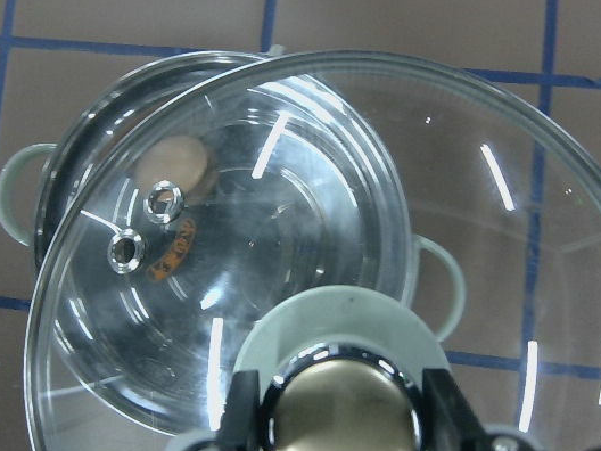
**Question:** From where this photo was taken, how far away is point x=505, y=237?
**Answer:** 43.8 cm, roughly.

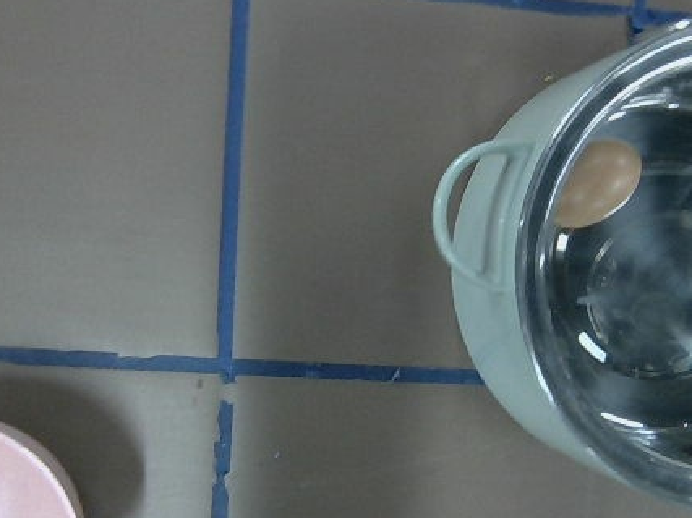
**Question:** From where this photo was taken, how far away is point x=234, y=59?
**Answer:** 45.3 cm, roughly.

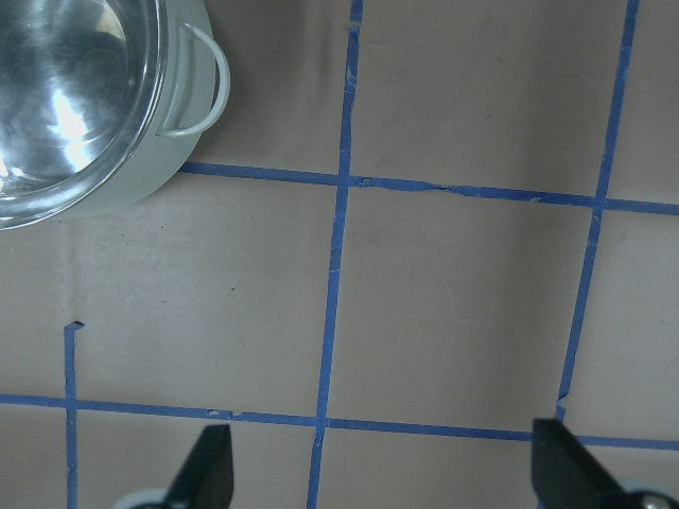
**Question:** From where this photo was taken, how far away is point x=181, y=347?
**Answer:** 47.1 cm, roughly.

